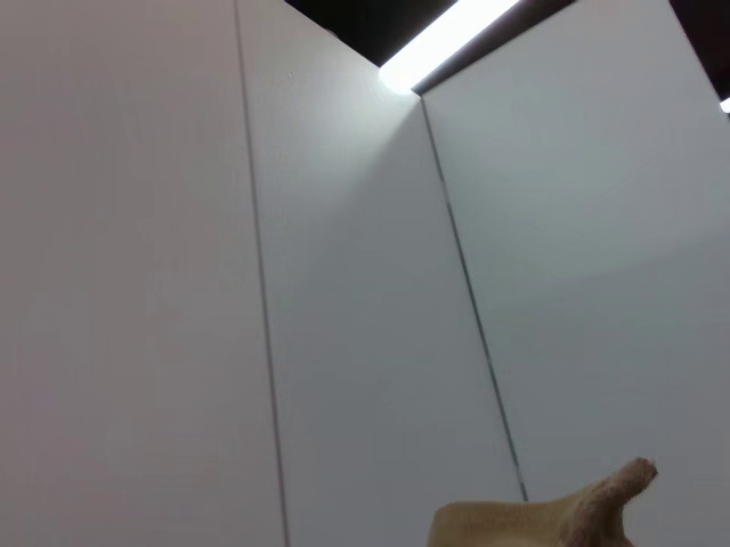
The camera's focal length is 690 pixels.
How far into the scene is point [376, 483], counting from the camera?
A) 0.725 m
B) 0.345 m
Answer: A
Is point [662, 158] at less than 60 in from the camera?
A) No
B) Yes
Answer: B
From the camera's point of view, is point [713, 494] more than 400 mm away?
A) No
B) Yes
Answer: B
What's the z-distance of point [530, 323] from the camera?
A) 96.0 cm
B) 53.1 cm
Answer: A
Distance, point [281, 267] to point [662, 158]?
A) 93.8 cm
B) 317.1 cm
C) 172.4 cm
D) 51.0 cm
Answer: D
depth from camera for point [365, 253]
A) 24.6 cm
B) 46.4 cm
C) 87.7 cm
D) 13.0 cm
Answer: C
